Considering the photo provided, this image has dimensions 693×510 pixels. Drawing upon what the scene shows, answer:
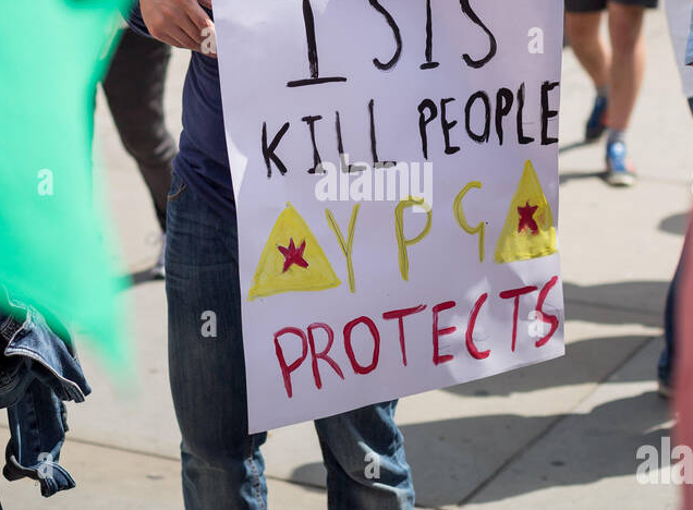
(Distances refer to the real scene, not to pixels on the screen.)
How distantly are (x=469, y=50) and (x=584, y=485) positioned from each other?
1.74 m

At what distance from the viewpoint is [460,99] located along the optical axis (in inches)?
104

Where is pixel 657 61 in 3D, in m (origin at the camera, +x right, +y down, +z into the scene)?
(2.02, -1.26, 9.23)

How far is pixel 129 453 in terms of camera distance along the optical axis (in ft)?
13.9

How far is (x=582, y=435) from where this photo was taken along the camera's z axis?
4292 millimetres

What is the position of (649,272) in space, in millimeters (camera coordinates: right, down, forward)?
(1206, 71, 5655)

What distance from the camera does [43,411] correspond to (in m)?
2.57

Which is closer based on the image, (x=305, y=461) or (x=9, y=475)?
(x=9, y=475)

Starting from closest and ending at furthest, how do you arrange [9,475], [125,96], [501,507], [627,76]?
[9,475]
[501,507]
[125,96]
[627,76]

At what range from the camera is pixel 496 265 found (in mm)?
2726

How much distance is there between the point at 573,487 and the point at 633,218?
8.22ft

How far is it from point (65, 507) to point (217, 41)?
1.86 meters

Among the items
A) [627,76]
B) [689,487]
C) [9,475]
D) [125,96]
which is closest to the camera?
[689,487]

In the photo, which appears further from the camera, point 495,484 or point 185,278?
point 495,484

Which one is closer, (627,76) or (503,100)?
(503,100)

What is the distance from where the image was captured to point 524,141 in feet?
8.92

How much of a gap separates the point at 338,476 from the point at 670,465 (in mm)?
1487

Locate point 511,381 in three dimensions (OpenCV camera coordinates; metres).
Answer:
(0.54, 0.42, 4.69)

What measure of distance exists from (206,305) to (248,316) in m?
0.20

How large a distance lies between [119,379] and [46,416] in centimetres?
135

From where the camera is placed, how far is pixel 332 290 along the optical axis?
2613 millimetres

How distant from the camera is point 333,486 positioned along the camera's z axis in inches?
115

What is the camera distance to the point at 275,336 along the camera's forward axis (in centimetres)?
260
